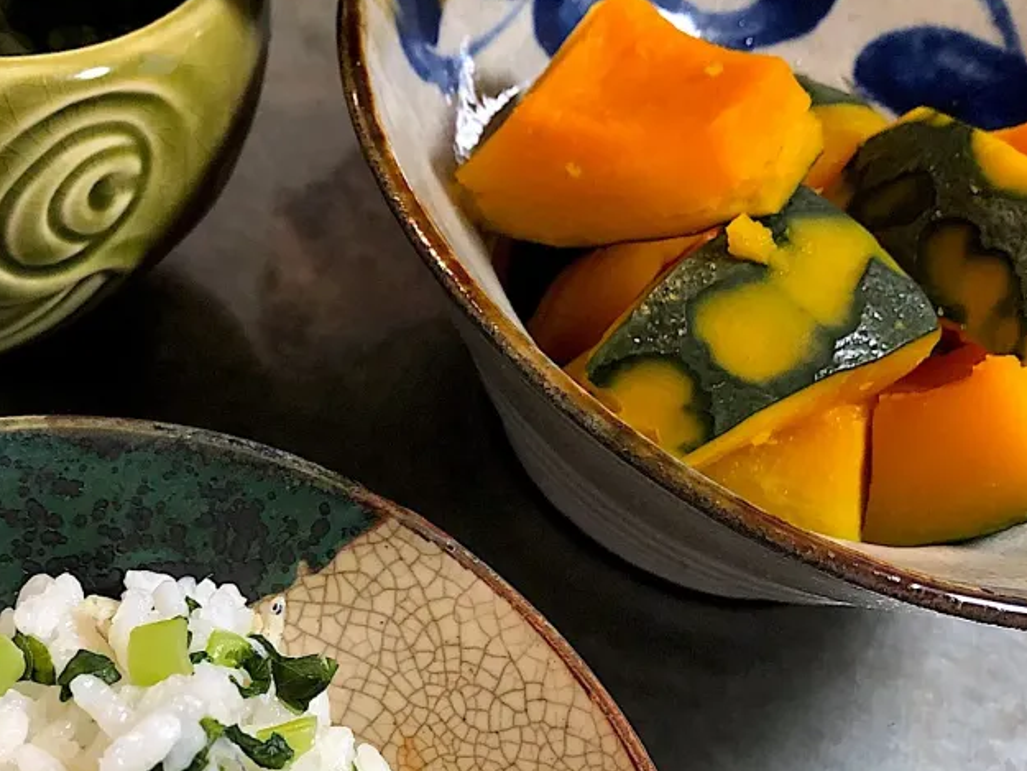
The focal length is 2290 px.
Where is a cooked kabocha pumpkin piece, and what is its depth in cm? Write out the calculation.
Pixel: (641, 137)
Edge pixels: (457, 173), (809, 104)
Size in pixels = sqrt((809 - 457)**2 + (173 - 104)**2) = 359 px
Physical size ~ 4.3 cm
Distance from the camera = focal length * physical size / size in pixels = 2290 * 4.3 / 359 = 27.4 cm
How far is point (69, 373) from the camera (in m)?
0.30
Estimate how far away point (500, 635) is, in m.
0.25
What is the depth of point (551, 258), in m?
0.29
